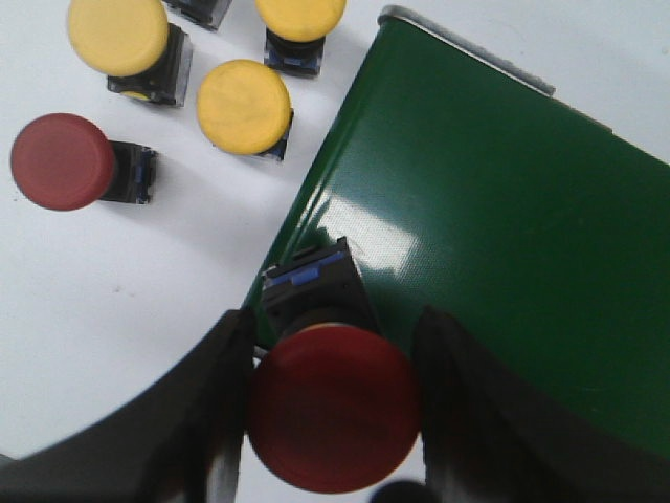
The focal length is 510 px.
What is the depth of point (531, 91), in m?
0.223
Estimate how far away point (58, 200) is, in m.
0.201
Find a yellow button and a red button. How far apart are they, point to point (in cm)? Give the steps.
Yellow button: at (117, 36), depth ≈ 20.1 cm
Red button: at (61, 152), depth ≈ 20.1 cm
Gap across the image ≈ 5.0 cm
Depth gap = 20.1 - 20.1 = 0.0 cm
Straight-line distance = √(gap across the image² + depth gap²) = √(5.0² + 0.0²) = 5.0 cm
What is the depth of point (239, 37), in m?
0.278
